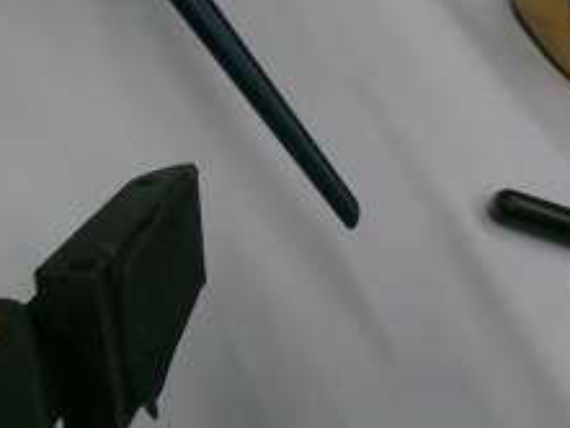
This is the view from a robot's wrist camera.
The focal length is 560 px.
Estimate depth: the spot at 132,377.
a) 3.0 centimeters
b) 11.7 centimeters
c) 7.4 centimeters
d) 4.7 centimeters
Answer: c)
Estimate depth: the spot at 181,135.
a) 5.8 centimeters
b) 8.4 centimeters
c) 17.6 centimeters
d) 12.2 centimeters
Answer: c)
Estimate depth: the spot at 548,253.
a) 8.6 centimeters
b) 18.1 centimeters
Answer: b)
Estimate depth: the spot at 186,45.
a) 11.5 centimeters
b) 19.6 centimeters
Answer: b)
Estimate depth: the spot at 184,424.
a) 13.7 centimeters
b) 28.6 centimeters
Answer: a)
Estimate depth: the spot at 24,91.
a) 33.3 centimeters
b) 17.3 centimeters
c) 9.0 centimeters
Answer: b)
